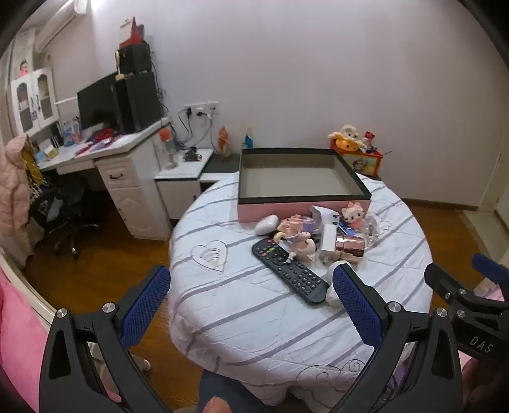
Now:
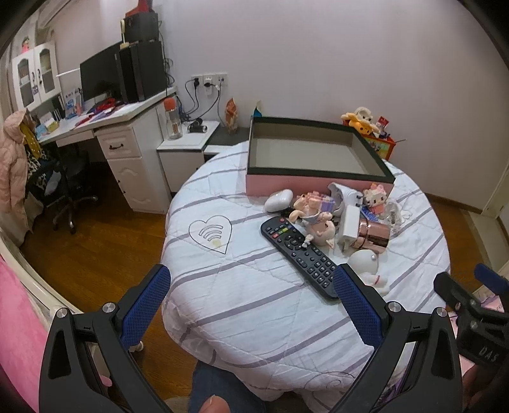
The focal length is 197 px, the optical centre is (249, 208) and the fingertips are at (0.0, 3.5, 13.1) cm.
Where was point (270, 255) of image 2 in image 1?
[260, 270]
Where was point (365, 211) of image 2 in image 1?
[343, 227]
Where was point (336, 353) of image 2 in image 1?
[321, 349]
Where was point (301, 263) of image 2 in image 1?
[286, 276]
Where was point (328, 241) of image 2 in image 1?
[309, 256]
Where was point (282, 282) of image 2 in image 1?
[270, 292]
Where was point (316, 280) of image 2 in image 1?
[299, 289]
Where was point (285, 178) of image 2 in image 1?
[271, 205]
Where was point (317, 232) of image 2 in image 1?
[298, 249]
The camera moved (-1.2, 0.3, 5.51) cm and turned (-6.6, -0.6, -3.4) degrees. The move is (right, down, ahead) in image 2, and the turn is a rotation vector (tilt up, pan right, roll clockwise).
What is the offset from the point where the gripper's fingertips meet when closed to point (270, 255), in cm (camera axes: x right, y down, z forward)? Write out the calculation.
Same point in image 1: (260, 270)
Lens distortion: small
Without the rotation = (260, 270) rotated by (6.6, 0.6, 3.4) degrees = (259, 246)
Shift in x = 259 − 270 = -11 px
Pixels from centre = 259 − 249 = 10 px
Depth = (focal length × move right − pixels from centre × move ahead) / shift = (197 × (-1.2) − 10 × 5.51) / (-11) = (-236.4 − 55.1) / (-11) = -291.5 / (-11) = 26.5 cm
Right of the camera = (x − centre x) × depth / focal length = (270 − 249) × 26.5 / 197 = 2.8 cm
Down from the camera = (y − centre y) × depth / focal length = (255 − 208) × 26.5 / 197 = 6.3 cm
Offset = (right, down, depth) − fingertips = (2.8, 6.3, 26.5) − (0.0, 3.5, 13.1) = (2.8, 2.8, 13.4) cm
Would closing now pinch that exact spot? no
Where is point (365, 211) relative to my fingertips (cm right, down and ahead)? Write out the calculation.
Same point in image 1: (343, 227)
Lens distortion: too large to triangulate
Estimated depth ≈ 29.7 cm
Right of the camera ≈ 19.8 cm
Down from the camera ≈ 0.4 cm
Offset = (right, down, depth) − fingertips = (19.8, 0.4, 29.7) − (0.0, 3.5, 13.1) = (19.8, -3.1, 16.6) cm
Would closing now pinch that exact spot? no
